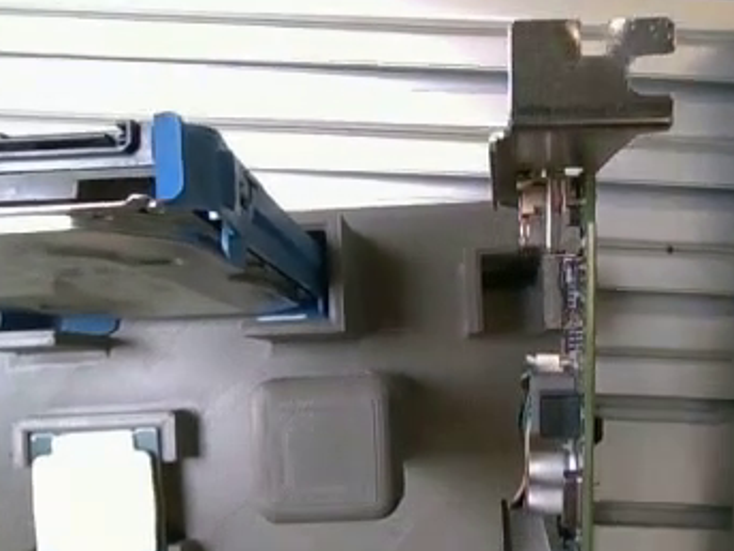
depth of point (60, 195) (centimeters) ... 16.5
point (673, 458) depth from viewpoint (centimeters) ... 29.6
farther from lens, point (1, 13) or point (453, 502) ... point (1, 13)
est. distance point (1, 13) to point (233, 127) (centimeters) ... 10.0
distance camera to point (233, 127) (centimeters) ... 33.3
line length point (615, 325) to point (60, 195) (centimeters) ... 20.6
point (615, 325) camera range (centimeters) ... 30.5
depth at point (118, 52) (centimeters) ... 34.3
